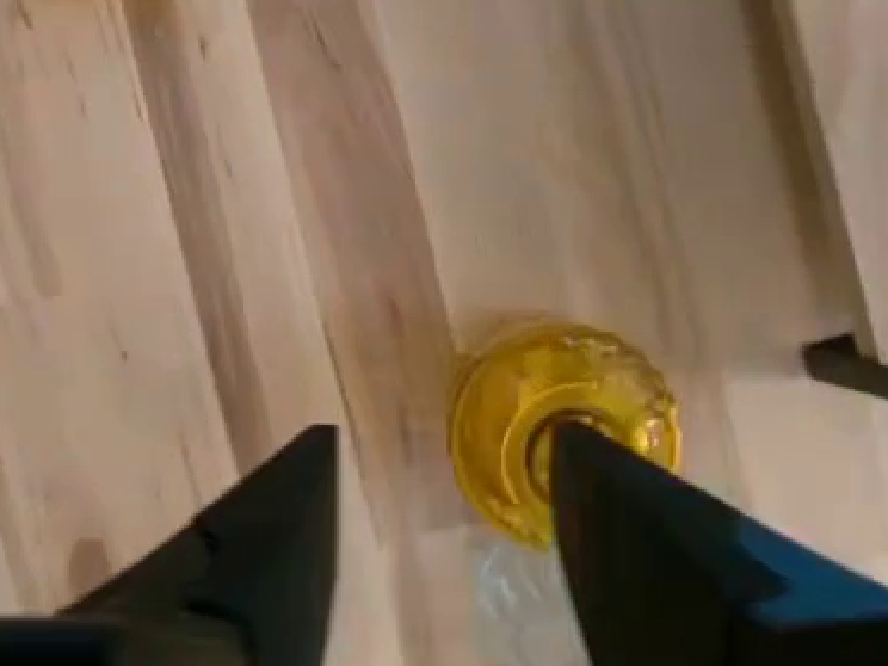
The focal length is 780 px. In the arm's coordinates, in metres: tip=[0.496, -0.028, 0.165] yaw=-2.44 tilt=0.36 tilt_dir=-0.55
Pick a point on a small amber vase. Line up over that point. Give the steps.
Small amber vase: pixel (557, 371)
Where the gripper would land: (459, 366)
Offset right in the image ≈ 0.024 m
Offset up in the image ≈ 0.006 m
Image right, in the arm's axes = (cos(yaw), sin(yaw)) = (cos(-2.44), sin(-2.44)) = (-0.764, -0.645)
Image up, in the arm's axes = (-sin(yaw), cos(yaw)) = (0.645, -0.764)
Move = offset right · image right + offset up · image up = 0.024 · (-0.764, -0.645) + 0.006 · (0.645, -0.764) = (-0.014, -0.020) m
New position = tip + move = (0.496, -0.028) + (-0.014, -0.020) = (0.482, -0.048) m
Distance to move = √((-0.014)² + (-0.020)²) = 0.024 m
Lined up to begin with (within 0.02 m)? 0.024 ≥ 0.02, so no
